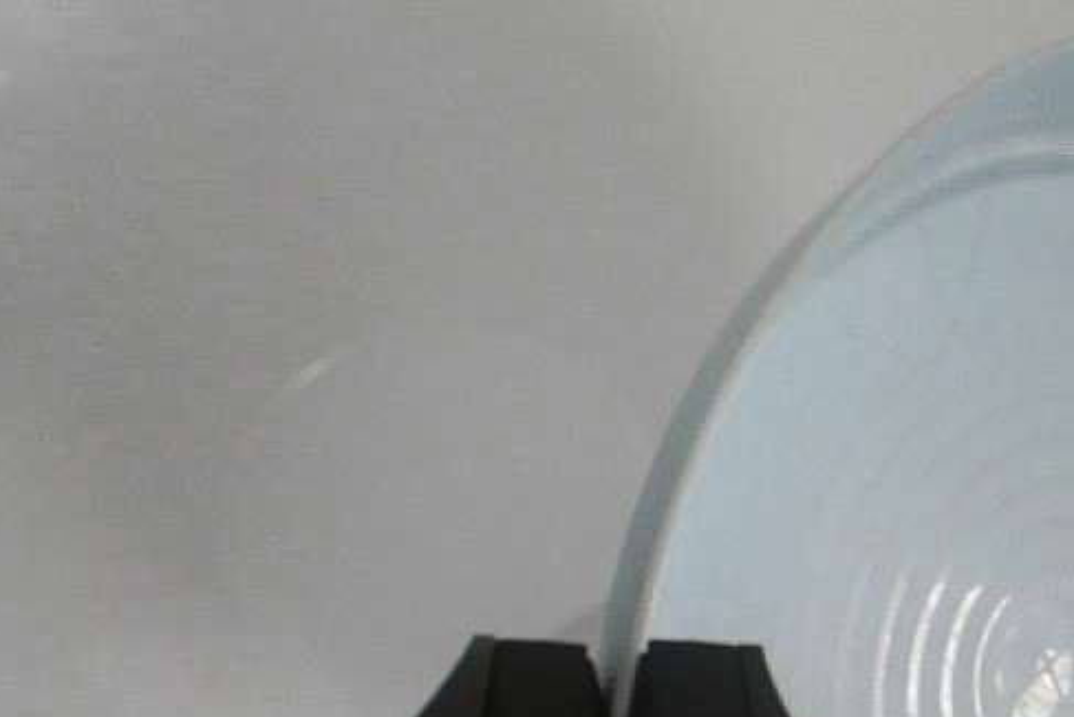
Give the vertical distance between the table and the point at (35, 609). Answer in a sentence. Its height is 0 millimeters.
